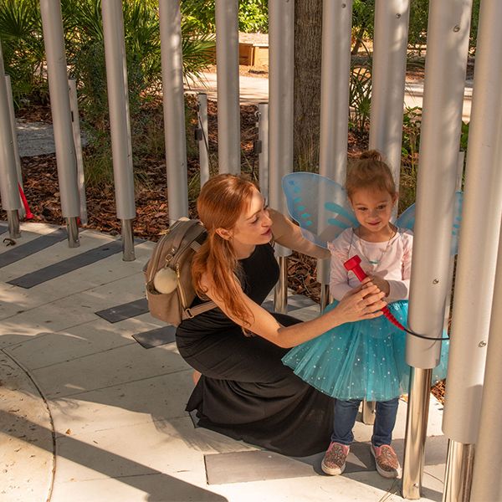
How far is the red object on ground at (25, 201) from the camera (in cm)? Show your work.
Endpoints: (18, 182), (30, 219)
Physical span ≈ 32.6 cm
Span in pixels = √((30 − 18)² + (219 − 182)²) = 39 px
Focal length ≈ 810 px
Distance = focal length × physical span ÷ span in pixels = 810 × 32.6 ÷ 39 = 677.1 cm
